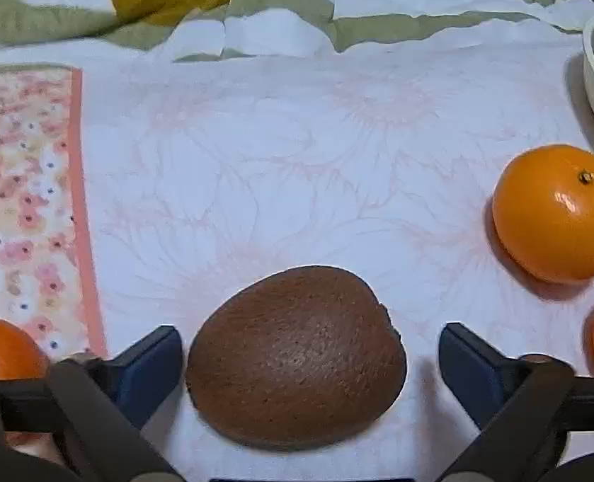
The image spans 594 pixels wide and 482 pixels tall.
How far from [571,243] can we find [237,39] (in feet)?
1.31

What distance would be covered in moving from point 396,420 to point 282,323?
6.0 cm

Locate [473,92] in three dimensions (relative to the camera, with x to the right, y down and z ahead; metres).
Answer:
(0.096, -0.080, 0.268)

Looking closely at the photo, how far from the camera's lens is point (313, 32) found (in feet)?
1.71

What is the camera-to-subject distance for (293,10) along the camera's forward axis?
0.51 meters

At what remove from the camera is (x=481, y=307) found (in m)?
0.20

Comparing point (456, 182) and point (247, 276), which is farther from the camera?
point (456, 182)

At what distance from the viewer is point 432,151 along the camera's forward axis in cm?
23.6

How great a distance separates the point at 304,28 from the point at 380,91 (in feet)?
0.97

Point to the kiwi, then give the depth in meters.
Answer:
[297,356], 0.139 meters

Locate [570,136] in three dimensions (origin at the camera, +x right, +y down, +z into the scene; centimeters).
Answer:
(15.2, -5.7, 26.3)

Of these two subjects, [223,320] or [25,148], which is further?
[25,148]

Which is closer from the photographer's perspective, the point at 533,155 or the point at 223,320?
the point at 223,320

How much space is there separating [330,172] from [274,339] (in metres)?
0.10

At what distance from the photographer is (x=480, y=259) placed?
20.8 cm

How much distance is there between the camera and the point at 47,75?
25.8cm

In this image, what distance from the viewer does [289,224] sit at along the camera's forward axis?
0.20 meters

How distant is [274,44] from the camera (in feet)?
1.60
